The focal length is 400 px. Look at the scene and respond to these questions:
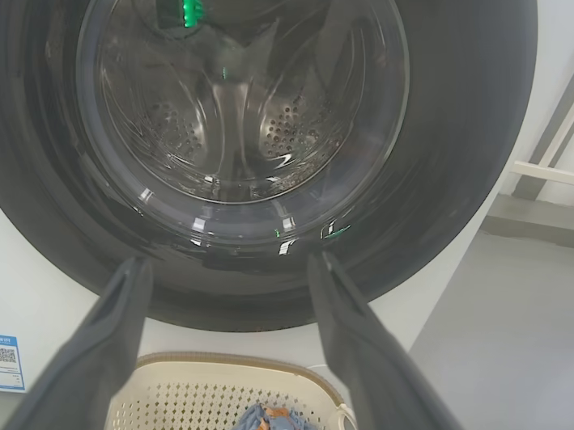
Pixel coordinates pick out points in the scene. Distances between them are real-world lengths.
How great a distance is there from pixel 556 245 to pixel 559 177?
232 millimetres

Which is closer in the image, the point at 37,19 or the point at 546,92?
the point at 37,19

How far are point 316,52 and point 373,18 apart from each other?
0.188 ft

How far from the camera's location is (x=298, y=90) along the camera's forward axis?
1.245 ft

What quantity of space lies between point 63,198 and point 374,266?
30.3 centimetres

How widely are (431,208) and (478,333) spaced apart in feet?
2.052

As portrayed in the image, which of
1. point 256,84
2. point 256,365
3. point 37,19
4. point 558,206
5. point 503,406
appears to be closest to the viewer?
point 37,19

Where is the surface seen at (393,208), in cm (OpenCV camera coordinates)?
(10.0, -0.6, 39.2)

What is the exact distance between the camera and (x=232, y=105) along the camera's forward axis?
0.379m

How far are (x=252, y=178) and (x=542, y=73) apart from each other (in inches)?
11.38

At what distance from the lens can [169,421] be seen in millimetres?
518

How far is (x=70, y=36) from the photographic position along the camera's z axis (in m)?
0.290

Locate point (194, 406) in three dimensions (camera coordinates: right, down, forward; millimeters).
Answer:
(-120, 250, 520)

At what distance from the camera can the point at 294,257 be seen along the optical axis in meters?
0.417

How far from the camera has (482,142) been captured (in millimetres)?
353

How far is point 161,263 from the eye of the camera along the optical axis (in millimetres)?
387

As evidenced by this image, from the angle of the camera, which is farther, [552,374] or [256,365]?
[552,374]

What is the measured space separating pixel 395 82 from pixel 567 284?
1082mm

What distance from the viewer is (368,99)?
36.8cm

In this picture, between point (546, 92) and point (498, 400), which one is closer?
point (546, 92)

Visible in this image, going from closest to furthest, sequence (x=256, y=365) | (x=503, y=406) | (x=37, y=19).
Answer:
(x=37, y=19) → (x=256, y=365) → (x=503, y=406)

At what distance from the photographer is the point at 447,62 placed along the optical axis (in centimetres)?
32.4

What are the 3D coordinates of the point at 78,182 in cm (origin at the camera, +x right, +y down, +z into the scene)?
(-18.9, -2.9, 34.2)
